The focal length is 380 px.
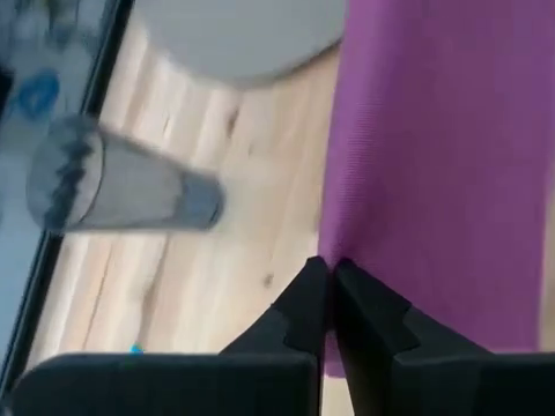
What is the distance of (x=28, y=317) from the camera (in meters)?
0.513

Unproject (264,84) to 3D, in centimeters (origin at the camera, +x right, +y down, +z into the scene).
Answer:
(-1.4, -12.9, 39.4)

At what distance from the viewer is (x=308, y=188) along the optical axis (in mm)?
355

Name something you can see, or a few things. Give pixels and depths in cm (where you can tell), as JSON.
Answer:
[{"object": "mat", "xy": [239, 34], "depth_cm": 41.3}, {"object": "glass", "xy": [119, 190]}]

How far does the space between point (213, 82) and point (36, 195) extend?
0.729ft

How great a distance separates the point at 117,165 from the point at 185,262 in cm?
15.8

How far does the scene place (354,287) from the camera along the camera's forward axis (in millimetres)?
83

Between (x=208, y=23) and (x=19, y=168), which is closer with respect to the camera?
(x=208, y=23)

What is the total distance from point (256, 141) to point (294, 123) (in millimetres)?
46

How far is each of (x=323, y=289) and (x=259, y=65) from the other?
356 mm

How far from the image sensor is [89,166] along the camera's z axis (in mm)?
272

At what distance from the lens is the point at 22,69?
86.37 inches

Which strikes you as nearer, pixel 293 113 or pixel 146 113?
pixel 293 113

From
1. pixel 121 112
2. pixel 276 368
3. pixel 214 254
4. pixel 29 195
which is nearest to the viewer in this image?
pixel 276 368

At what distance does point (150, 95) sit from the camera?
474 mm

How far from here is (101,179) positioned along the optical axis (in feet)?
0.888

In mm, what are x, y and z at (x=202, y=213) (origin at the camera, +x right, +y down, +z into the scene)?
(-76, 5, 389)

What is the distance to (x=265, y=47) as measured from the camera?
0.395 metres
